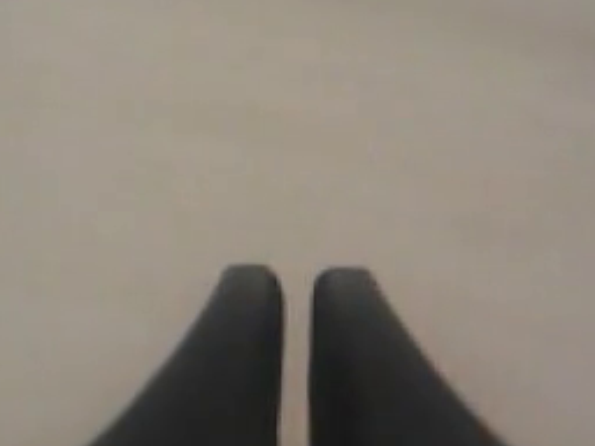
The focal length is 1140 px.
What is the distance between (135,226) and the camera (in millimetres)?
389

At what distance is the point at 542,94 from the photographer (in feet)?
1.541

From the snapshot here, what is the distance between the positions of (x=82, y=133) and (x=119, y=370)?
0.113 m

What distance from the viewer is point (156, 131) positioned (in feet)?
1.405

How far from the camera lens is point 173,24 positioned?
48.5 cm

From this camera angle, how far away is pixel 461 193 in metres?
0.417

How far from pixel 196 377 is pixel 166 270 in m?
0.284

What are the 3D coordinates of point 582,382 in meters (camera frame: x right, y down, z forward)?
(0.087, 0.048, 0.356)

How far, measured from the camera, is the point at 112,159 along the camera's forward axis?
0.415m

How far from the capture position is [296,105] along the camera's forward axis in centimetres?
44.9

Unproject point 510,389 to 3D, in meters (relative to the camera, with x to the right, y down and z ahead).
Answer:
(0.064, 0.049, 0.352)

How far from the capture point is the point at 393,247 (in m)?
0.393

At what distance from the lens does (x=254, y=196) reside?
1.331 feet

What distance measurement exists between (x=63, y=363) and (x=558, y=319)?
156mm

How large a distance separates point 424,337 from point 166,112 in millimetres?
140

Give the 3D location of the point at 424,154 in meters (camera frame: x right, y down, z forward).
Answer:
(0.048, -0.026, 0.432)
